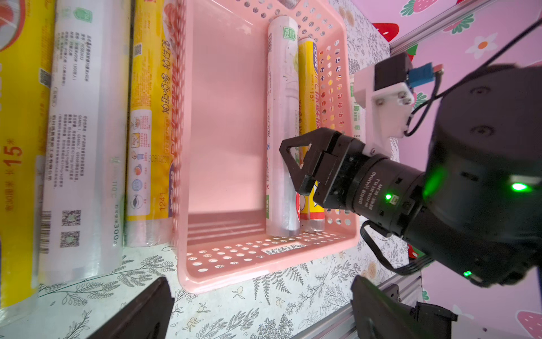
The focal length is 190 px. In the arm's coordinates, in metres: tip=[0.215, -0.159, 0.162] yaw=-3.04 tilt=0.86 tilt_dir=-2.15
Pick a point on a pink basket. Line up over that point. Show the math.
Pink basket: pixel (264, 266)
Spot straight below the gripper: (186, 240)
Error right in the image: about 0.051 m
Error up in the image: about -0.016 m
Image right, in the arm's axes = (cos(yaw), sin(yaw)) = (cos(-3.04), sin(-3.04)) = (-0.995, -0.101)
Image up, in the arm's axes = (-sin(yaw), cos(yaw)) = (0.101, -0.995)
Move = error right * image right + error up * image up = 0.051 * (-0.995, -0.101) + (-0.016) * (0.101, -0.995) = (-0.052, 0.011) m
Goal = tip + move = (0.215, -0.159) + (-0.052, 0.011) = (0.163, -0.148) m
Distance to move = sqrt((-0.052)^2 + 0.011^2) = 0.053 m
Lined up already (within 0.02 m)? 0.053 >= 0.02, so no
